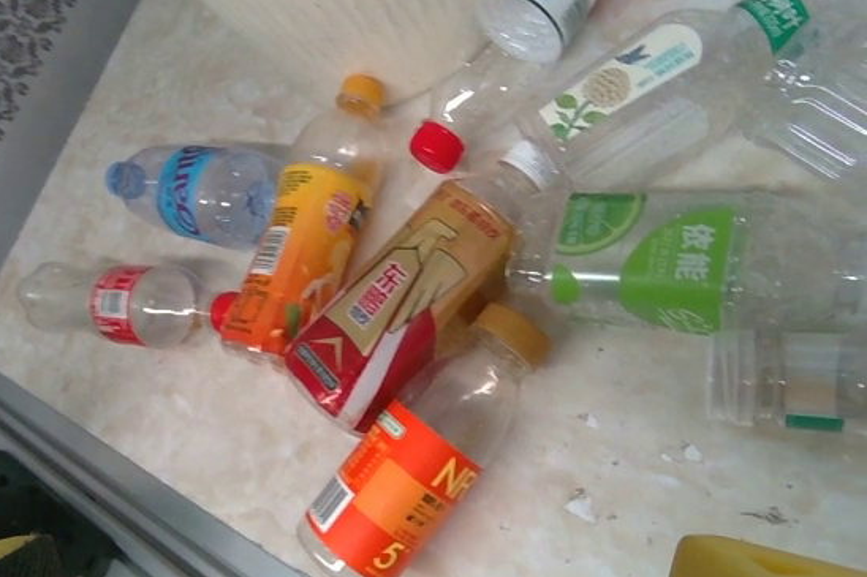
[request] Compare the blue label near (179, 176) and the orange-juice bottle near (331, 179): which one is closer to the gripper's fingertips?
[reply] The orange-juice bottle.
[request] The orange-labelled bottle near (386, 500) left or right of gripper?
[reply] Right.
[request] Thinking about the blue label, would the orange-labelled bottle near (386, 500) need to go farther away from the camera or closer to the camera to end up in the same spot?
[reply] Farther.
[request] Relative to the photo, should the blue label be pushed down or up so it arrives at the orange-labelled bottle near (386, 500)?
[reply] Down.
